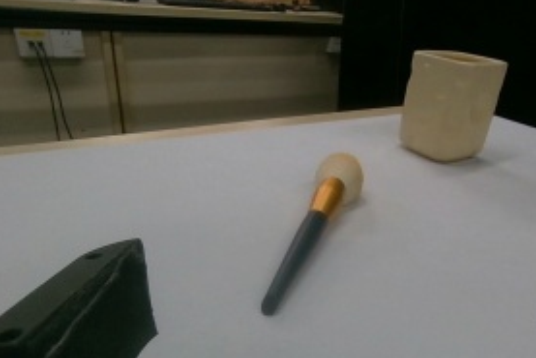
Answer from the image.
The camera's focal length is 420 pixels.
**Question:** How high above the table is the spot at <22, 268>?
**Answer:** Its height is 0in.

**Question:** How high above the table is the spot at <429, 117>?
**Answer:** It's 2in up.

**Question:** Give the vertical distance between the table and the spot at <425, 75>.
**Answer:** It's 4in up.

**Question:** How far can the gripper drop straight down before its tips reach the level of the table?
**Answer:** The tips are 4in up.

